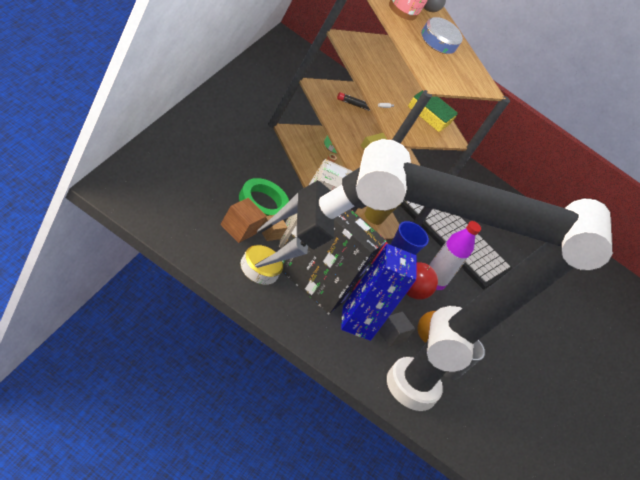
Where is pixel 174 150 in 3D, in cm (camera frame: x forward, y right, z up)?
(270.8, -32.2, 19.8)

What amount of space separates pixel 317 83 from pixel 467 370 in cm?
76.3

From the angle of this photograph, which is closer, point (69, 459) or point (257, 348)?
point (69, 459)

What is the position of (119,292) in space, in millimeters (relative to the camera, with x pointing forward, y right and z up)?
(3423, -561, -147)

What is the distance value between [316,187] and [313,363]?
38.9 centimetres

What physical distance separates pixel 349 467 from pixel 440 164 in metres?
0.88

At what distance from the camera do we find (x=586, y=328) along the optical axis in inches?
115.30

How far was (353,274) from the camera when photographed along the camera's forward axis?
248.8 cm

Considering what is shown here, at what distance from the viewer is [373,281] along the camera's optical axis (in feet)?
8.09

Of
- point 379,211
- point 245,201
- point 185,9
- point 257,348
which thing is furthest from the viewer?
point 257,348

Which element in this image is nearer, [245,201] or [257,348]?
[245,201]

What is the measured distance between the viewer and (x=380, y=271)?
2.45 meters

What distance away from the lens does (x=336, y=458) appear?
3360mm

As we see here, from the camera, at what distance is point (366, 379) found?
8.156 ft

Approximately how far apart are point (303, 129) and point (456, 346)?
2.692 ft

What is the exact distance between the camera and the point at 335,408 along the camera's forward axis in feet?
11.43

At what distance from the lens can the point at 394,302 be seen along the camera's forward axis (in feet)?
8.16
